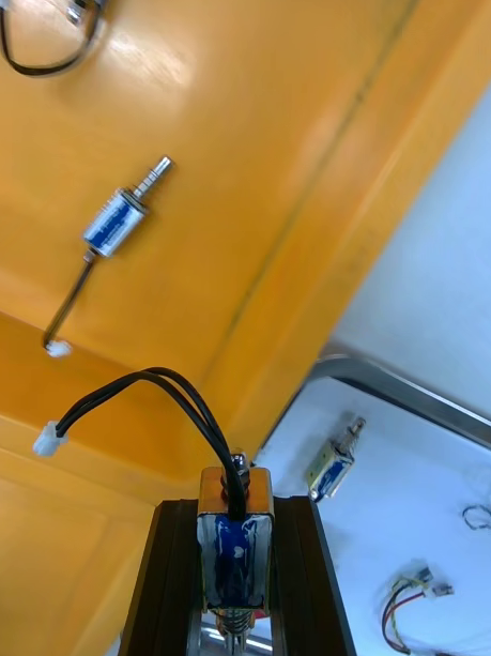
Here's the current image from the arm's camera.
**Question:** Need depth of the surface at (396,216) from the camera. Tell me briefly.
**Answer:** The surface at (396,216) is at a depth of 144 millimeters.

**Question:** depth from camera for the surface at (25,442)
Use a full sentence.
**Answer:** From where the picture was taken, the surface at (25,442) is about 169 millimeters away.

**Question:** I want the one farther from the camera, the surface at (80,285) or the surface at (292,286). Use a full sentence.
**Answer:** In terms of distance to the camera, between the surface at (80,285) and the surface at (292,286) the larger belongs to the surface at (80,285).

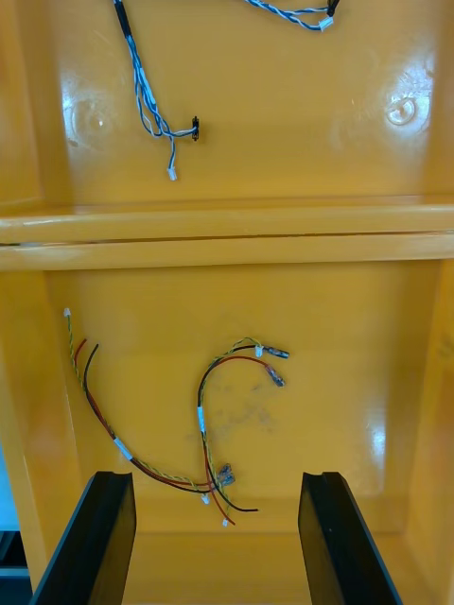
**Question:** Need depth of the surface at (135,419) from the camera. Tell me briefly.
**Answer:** The surface at (135,419) is at a depth of 320 millimeters.

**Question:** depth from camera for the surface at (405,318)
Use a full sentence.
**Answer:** From where the picture was taken, the surface at (405,318) is about 290 millimeters away.

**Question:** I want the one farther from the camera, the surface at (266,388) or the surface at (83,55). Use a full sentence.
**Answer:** In terms of distance to the camera, between the surface at (266,388) and the surface at (83,55) the larger belongs to the surface at (266,388).

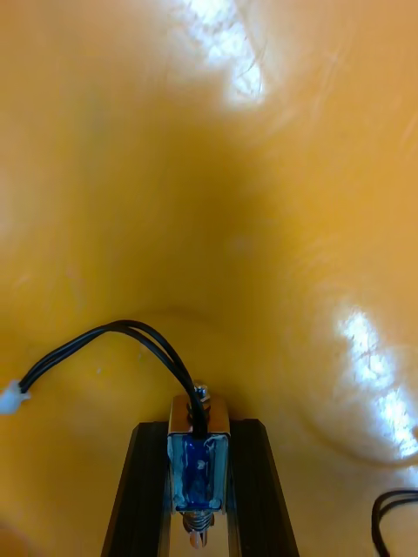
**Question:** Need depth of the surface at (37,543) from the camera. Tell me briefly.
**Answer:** The surface at (37,543) is at a depth of 118 millimeters.

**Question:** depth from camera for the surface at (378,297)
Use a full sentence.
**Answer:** From where the picture was taken, the surface at (378,297) is about 87 millimeters away.

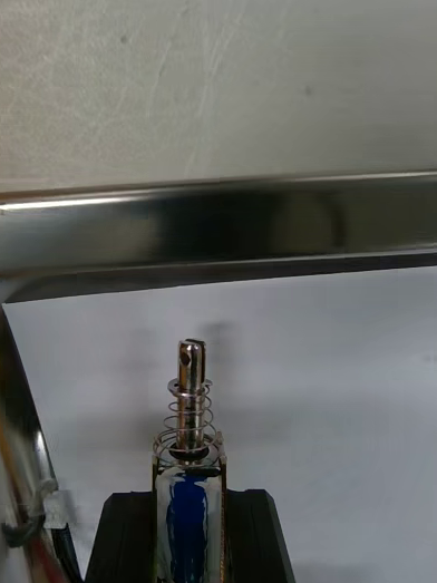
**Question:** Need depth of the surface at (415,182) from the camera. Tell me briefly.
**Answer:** The surface at (415,182) is at a depth of 66 millimeters.

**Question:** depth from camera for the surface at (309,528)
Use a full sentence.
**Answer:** From where the picture was taken, the surface at (309,528) is about 127 millimeters away.

